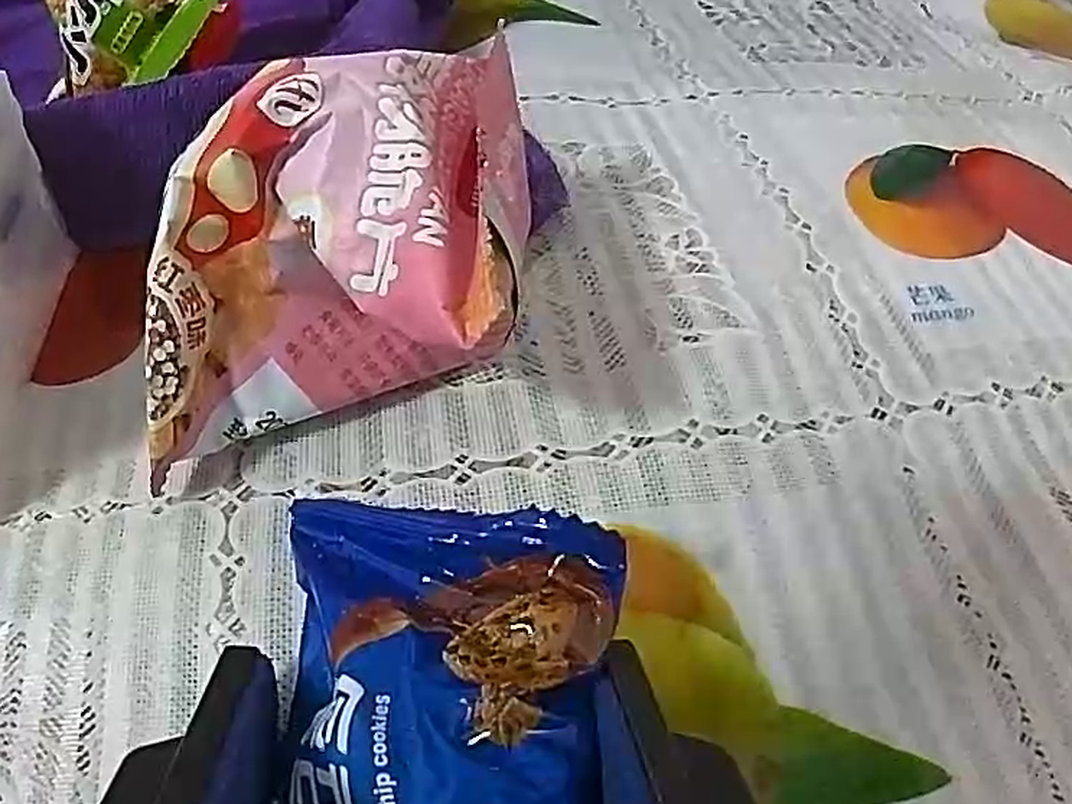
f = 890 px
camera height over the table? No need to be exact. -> 12 centimetres.
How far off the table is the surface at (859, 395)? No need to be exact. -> 0 centimetres.
